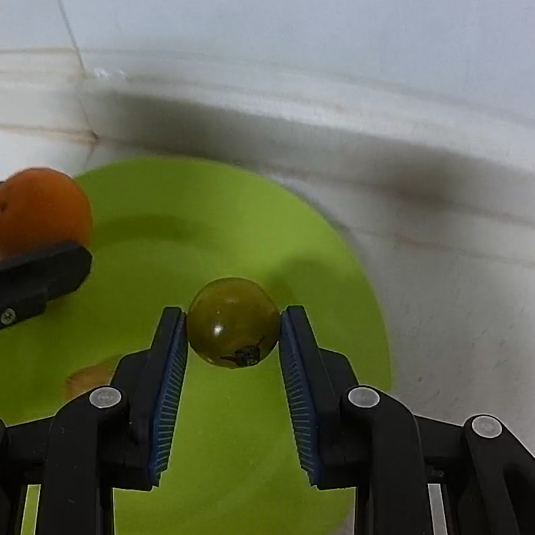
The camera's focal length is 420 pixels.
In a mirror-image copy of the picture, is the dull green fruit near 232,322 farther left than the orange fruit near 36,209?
Yes.

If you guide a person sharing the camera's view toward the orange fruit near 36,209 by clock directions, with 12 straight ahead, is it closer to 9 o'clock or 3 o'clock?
9 o'clock.

